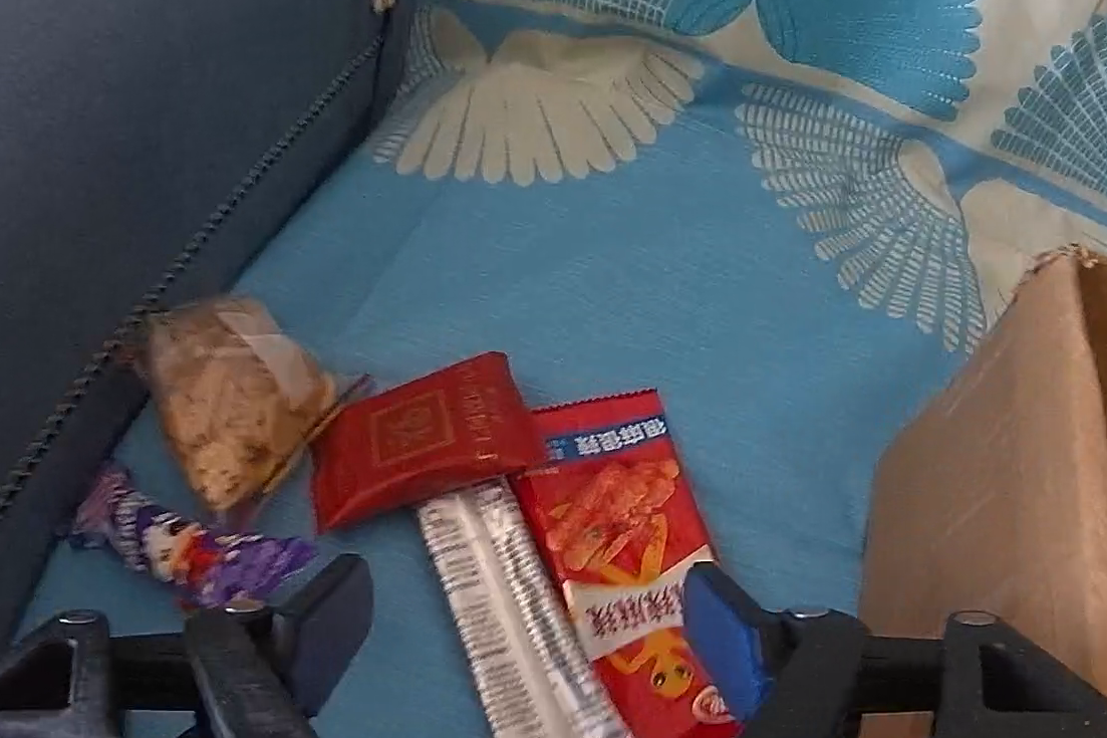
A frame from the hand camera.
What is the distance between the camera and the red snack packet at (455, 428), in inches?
8.5 inches
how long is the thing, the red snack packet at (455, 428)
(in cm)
6.8 centimeters
